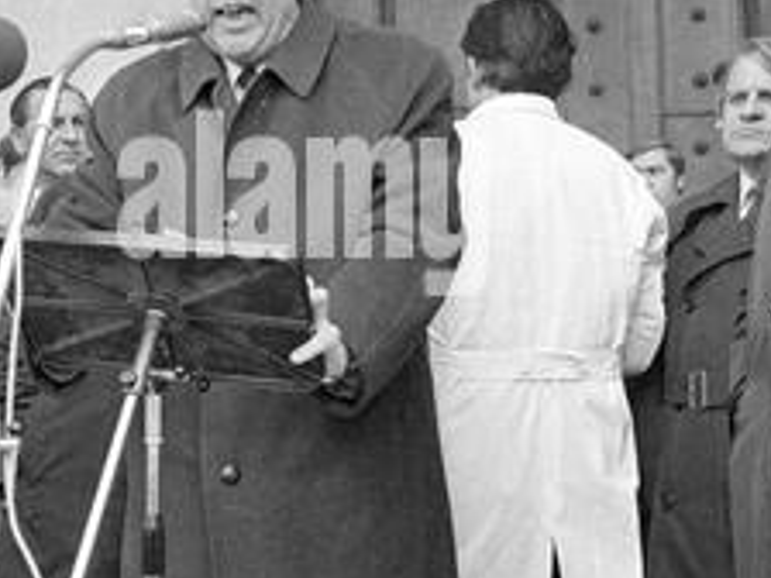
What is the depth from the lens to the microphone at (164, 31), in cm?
235.5
